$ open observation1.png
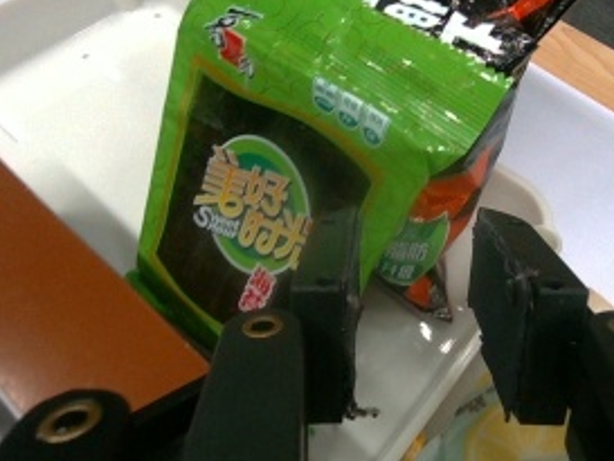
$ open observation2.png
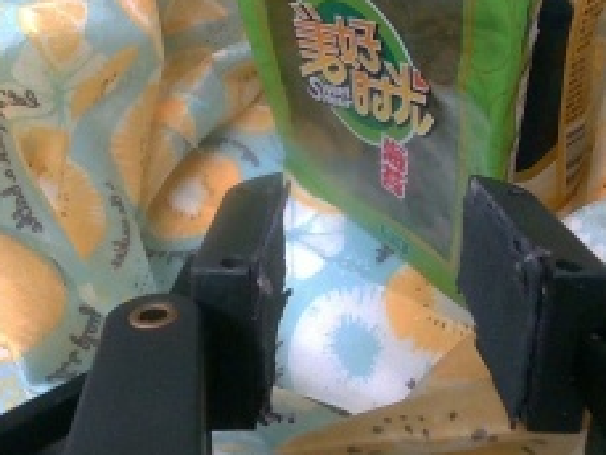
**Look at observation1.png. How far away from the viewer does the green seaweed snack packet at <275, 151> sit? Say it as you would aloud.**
seventeen centimetres

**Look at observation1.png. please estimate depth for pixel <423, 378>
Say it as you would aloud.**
twenty-one centimetres

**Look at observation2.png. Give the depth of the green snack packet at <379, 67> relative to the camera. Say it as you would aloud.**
fifteen centimetres

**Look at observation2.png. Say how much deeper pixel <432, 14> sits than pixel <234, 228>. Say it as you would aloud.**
three centimetres

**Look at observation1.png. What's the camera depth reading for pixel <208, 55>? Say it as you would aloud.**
seventeen centimetres

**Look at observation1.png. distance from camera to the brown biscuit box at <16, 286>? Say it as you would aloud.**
eighteen centimetres

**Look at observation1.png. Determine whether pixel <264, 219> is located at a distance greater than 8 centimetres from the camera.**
yes

